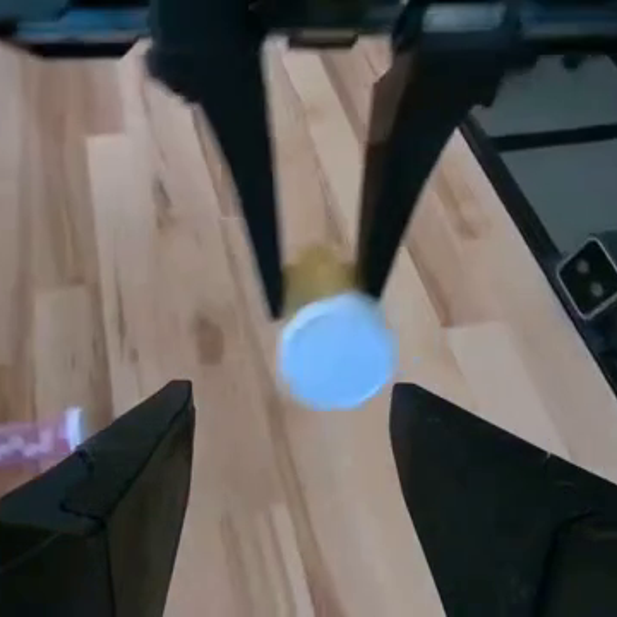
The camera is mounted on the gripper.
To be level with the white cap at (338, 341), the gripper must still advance 21 mm.
